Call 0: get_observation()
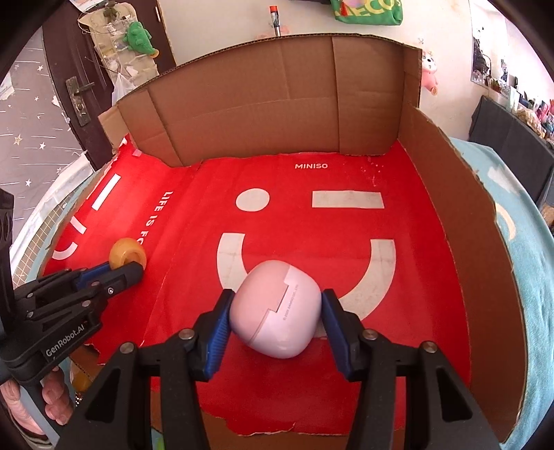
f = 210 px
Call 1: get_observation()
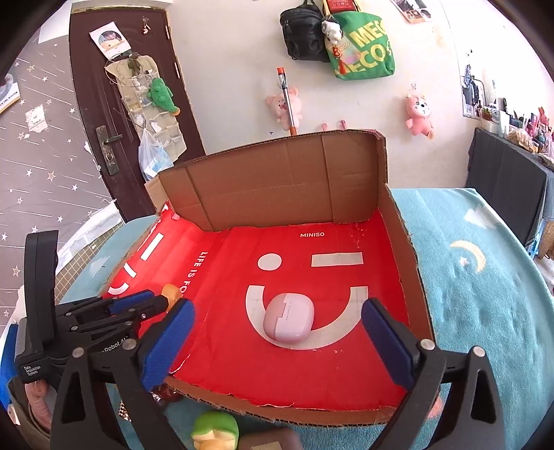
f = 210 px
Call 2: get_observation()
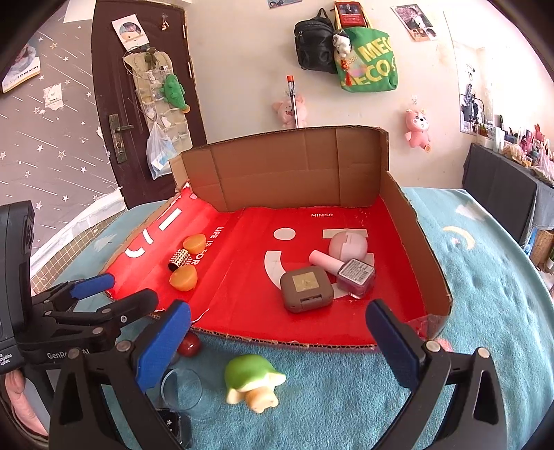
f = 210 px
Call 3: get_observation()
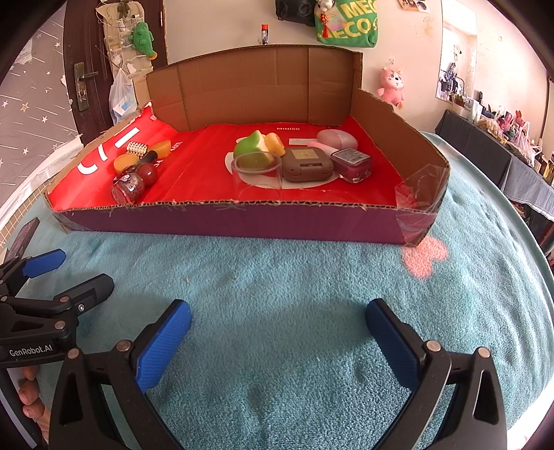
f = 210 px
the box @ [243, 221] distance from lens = 12.5 cm.
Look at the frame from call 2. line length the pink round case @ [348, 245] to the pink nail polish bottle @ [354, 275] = 4.2 cm.
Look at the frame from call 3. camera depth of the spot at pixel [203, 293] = 11.9 cm.
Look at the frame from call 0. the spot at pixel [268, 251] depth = 15.9 cm.
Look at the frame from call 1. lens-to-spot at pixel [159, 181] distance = 32.6 cm.
